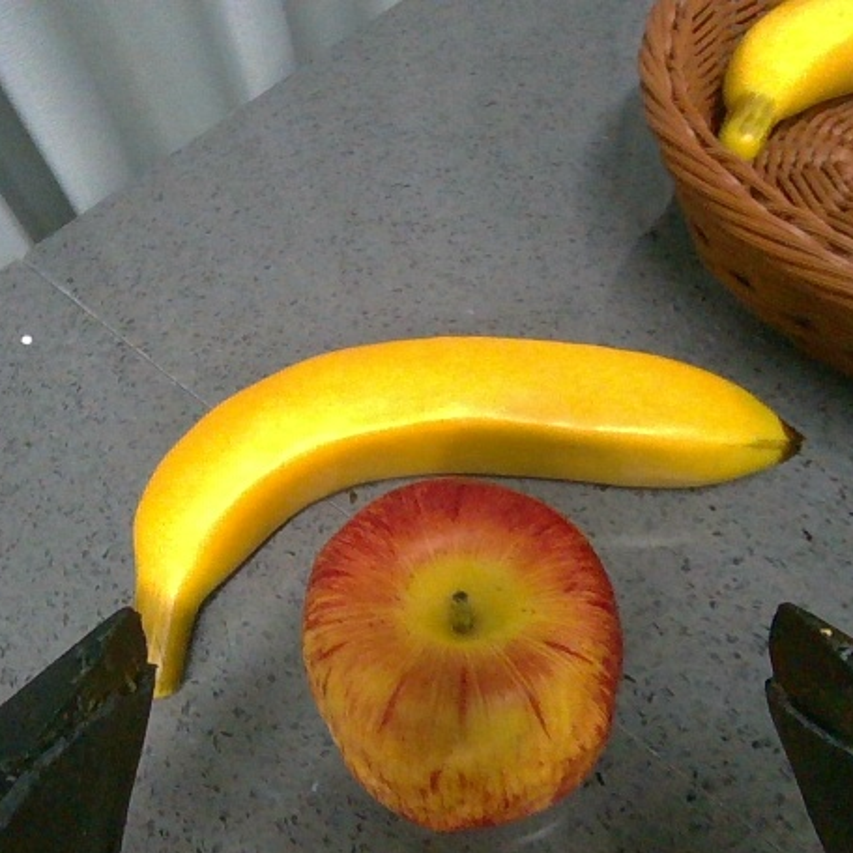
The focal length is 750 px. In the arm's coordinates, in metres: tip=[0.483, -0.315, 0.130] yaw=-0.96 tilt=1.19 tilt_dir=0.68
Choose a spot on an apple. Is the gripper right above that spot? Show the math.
Apple: pixel (461, 646)
Spot straight below the gripper: (458, 710)
Offset right in the picture ≈ 0.001 m
Offset up in the picture ≈ 0.013 m
Picture right, in the arm's axes = (cos(yaw), sin(yaw)) = (cos(-0.96), sin(-0.96)) = (0.574, -0.819)
Picture up, in the arm's axes = (-sin(yaw), cos(yaw)) = (0.819, 0.574)
Move = offset right × picture right + offset up × picture up = 0.001 × (0.574, -0.819) + 0.013 × (0.819, 0.574) = (0.011, 0.007) m
Target = tip + move = (0.483, -0.315) + (0.011, 0.007) = (0.494, -0.308) m
Length of the move = √(0.011² + 0.007²) = 0.013 m
Lined up (within 0.02 m)? 0.013 < 0.02, so yes
